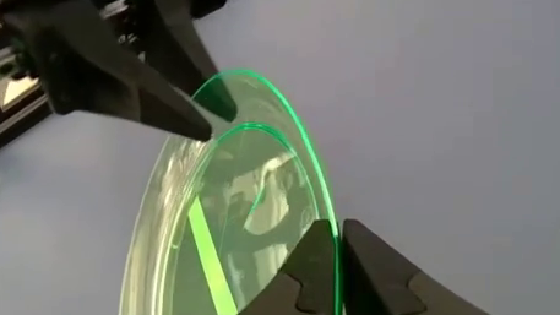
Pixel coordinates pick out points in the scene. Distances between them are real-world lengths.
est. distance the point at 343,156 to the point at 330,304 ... 0.26m
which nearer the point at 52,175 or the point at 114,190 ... the point at 114,190
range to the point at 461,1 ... 0.35m
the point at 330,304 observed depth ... 0.06m
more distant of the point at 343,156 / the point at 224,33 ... the point at 224,33
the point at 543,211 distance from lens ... 0.23m
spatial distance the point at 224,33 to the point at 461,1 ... 0.27m
